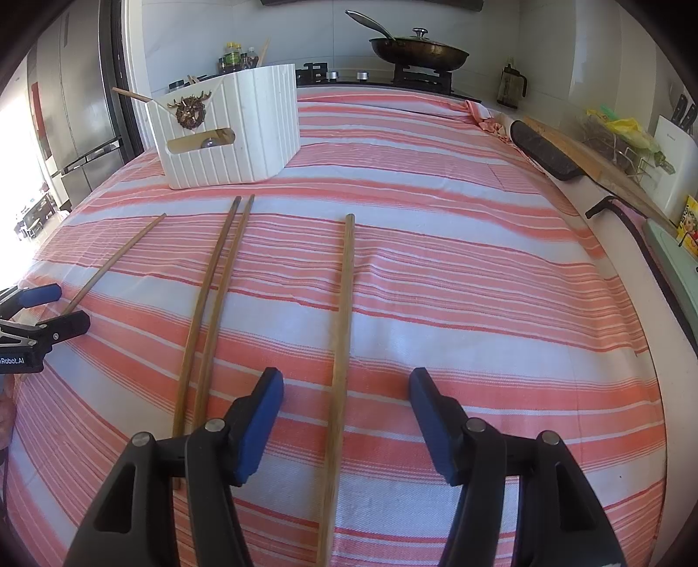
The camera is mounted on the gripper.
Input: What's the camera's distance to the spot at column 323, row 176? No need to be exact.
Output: The image puts the spot at column 323, row 176 at a depth of 25 cm.
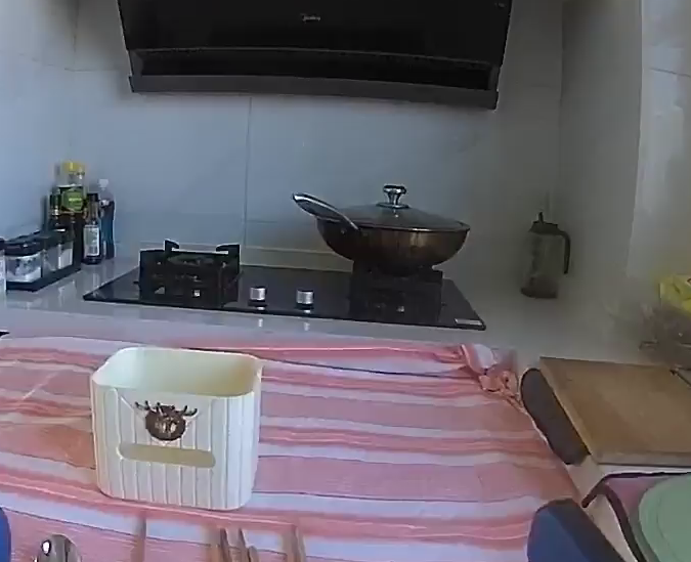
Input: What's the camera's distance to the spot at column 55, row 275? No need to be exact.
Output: The image puts the spot at column 55, row 275 at a depth of 127 cm.
